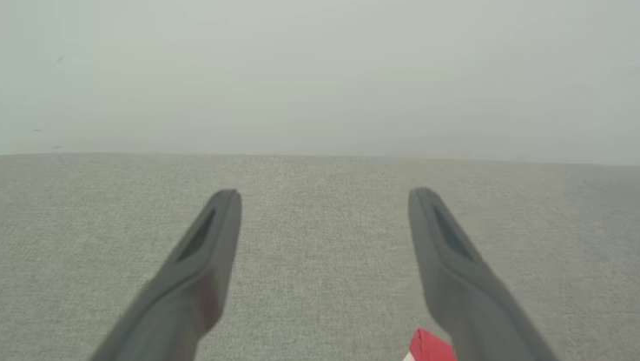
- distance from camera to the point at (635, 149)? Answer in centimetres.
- ~69.3 cm.
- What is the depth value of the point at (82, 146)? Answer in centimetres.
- ~67.4 cm.
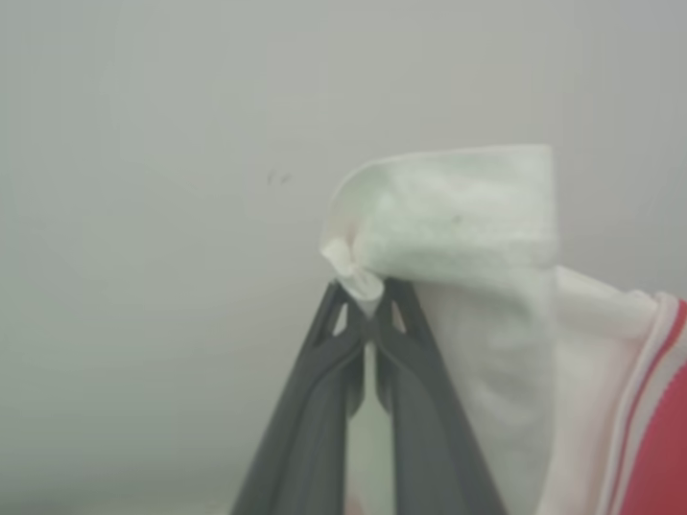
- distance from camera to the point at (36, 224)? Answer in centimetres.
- ~44.6 cm.
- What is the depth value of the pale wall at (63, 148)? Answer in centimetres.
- ~41.4 cm.
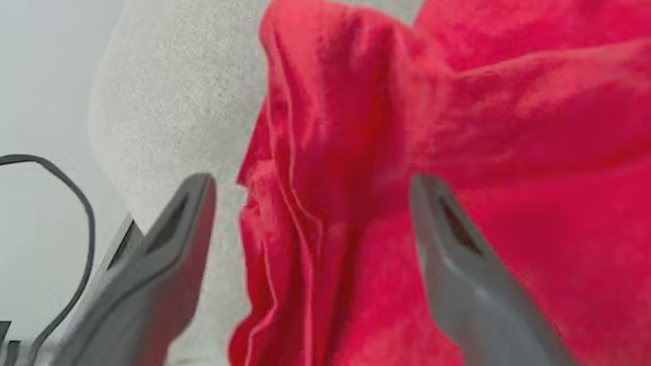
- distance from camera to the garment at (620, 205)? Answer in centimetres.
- ~12.8 cm.
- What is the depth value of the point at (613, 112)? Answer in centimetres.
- ~12.3 cm.
